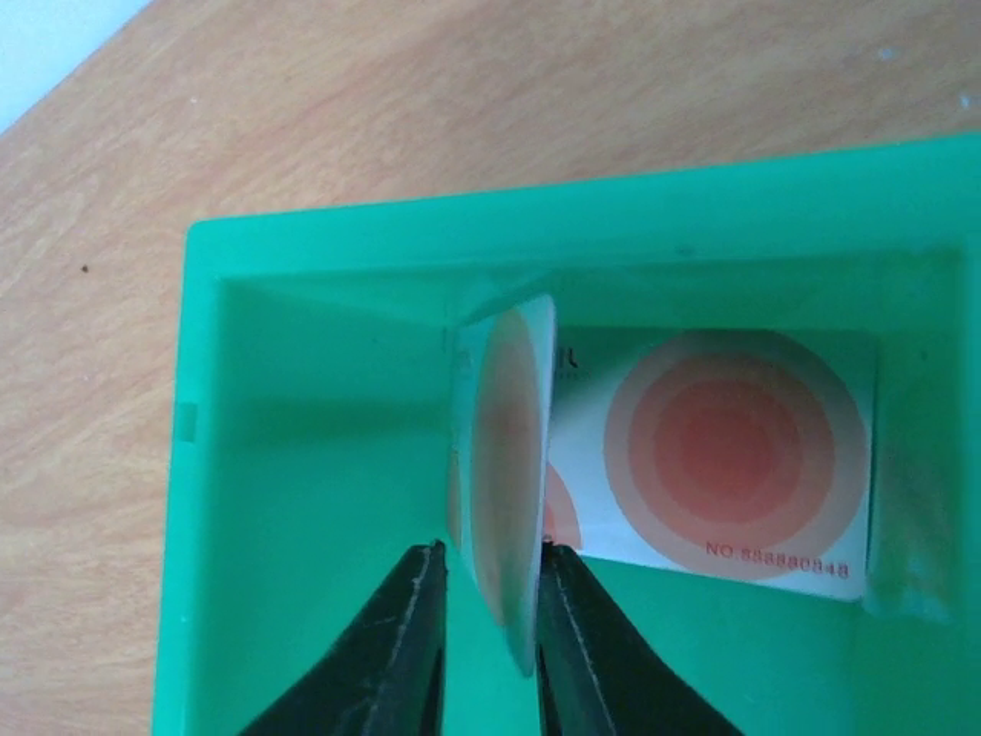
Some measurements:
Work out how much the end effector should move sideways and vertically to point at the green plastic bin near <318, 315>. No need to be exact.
34 mm to the left; 29 mm up
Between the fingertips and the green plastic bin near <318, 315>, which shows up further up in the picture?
The green plastic bin near <318, 315>
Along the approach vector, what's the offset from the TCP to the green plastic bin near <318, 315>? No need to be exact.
Approximately 39 mm
